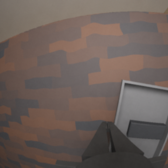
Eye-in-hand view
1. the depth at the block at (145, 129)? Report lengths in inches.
5.7 in
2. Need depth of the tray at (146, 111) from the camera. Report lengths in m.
0.157 m
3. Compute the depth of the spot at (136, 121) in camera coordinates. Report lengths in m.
0.156 m
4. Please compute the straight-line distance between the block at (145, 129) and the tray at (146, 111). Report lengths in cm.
2.9 cm
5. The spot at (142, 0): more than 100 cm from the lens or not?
no
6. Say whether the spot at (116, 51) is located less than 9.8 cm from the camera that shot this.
no
